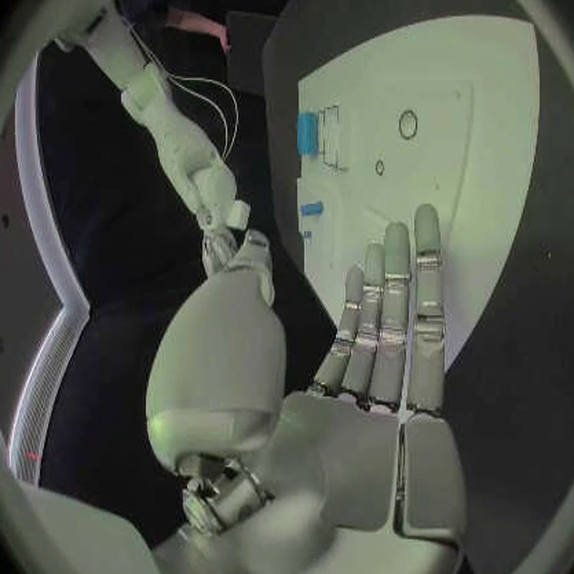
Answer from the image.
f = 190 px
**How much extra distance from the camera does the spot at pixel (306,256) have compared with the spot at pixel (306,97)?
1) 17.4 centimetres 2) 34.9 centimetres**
1

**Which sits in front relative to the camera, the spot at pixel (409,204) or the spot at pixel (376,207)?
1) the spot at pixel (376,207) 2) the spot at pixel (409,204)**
2

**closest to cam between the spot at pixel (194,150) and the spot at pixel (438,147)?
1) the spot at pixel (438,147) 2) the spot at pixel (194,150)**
1

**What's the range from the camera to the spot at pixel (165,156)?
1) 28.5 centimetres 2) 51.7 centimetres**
1

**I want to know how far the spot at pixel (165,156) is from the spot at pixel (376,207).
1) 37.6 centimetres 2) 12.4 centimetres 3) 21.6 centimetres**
1

